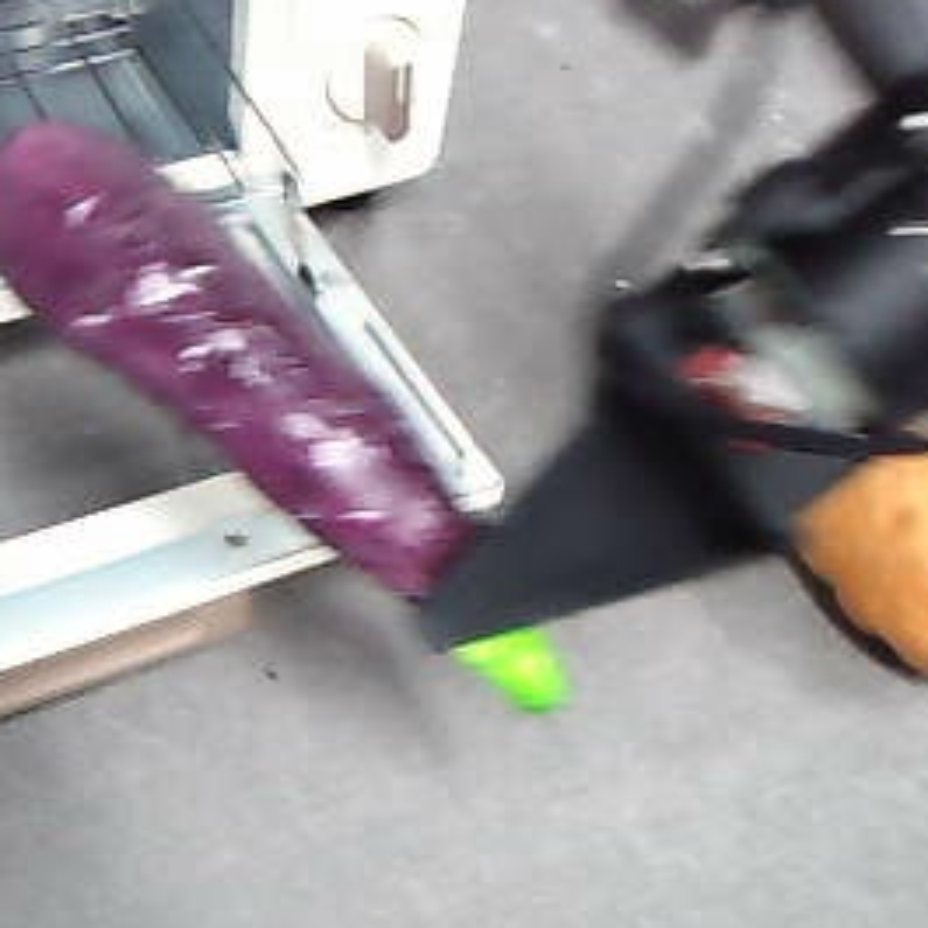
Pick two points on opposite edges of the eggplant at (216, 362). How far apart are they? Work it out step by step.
True size ~ 4.1 cm
Opposite edges: (176, 415), (277, 285)
Size in pixels = sqrt((277 - 176)**2 + (415 - 285)**2) = 165 px
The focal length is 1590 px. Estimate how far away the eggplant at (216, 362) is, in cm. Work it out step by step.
Distance = focal length * true size / size in pixels = 1590 * 4.1 / 165 = 39.5 cm
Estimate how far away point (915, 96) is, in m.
0.309
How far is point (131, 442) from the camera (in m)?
0.540
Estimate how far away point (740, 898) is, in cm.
46.2
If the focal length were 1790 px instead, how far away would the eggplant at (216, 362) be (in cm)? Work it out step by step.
Distance = focal length * true size / size in pixels = 1790 * 4.1 / 165 = 44.5 cm
